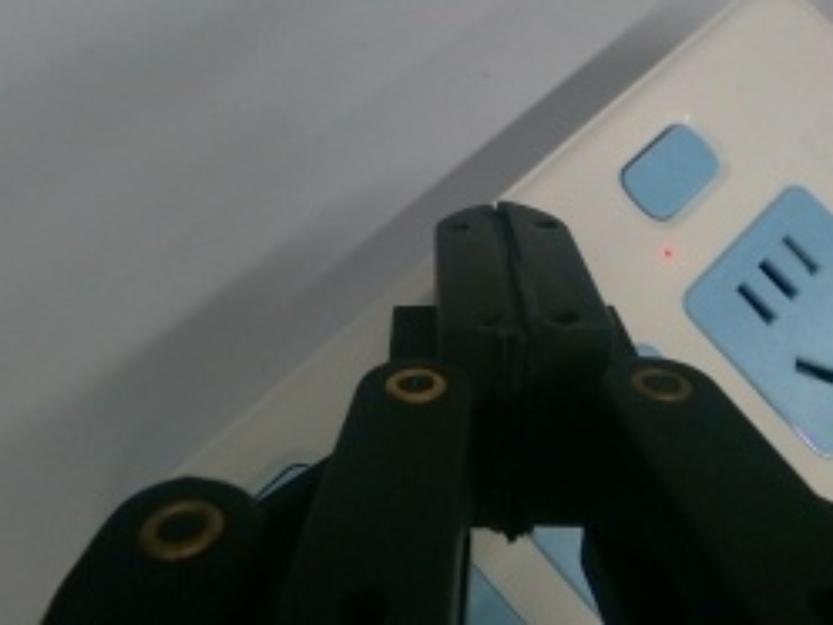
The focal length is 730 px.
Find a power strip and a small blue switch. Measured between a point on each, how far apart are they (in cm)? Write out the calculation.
Power strip: pixel (797, 233), depth ≈ 12.5 cm
Small blue switch: pixel (670, 173), depth ≈ 12.5 cm
Offset across the image ≈ 2.5 cm
Depth offset = 12.5 - 12.5 = 0.0 cm
Straight-line distance = √(offset across the image² + depth offset²) = √(2.5² + 0.0²) = 2.5 cm
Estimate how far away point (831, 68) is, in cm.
13.7
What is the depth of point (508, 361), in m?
0.08
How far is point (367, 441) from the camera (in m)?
0.07
